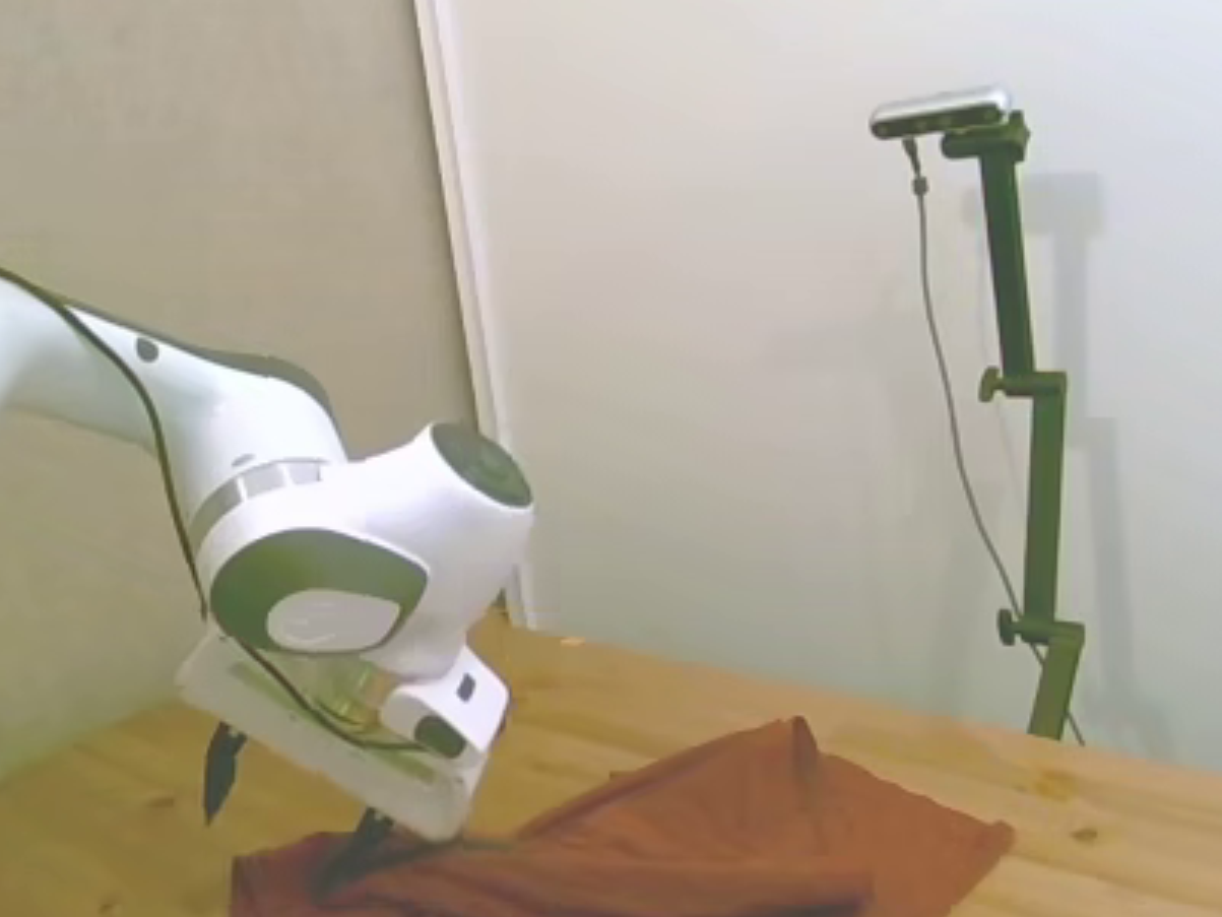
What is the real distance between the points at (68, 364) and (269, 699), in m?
0.251
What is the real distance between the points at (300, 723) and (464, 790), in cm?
11.0
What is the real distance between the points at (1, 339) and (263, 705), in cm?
31.9
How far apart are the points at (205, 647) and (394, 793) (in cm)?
14.7
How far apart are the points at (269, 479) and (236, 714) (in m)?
0.210
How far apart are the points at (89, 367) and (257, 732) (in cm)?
26.7
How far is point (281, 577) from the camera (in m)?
0.586
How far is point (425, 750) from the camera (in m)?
0.716
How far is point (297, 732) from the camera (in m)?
0.744
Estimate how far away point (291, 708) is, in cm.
73.7
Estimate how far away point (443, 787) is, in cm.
73.6
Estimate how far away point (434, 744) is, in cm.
70.6
